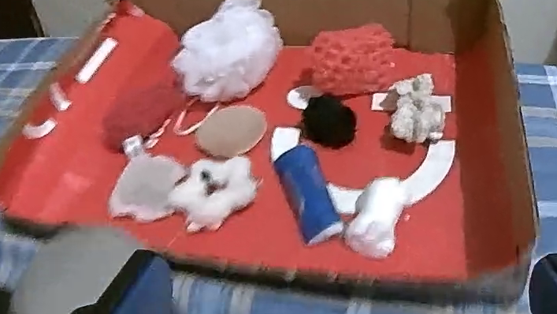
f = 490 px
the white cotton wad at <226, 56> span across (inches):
3.6
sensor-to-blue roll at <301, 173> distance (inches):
12.7
